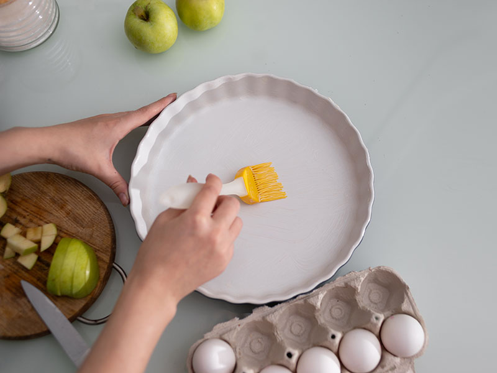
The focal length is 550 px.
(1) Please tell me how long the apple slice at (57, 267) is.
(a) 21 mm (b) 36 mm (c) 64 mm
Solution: c
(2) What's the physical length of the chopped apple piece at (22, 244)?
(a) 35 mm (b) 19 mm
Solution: a
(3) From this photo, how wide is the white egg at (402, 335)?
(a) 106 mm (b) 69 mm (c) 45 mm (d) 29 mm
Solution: c
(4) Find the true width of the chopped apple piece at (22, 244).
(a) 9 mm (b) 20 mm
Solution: b
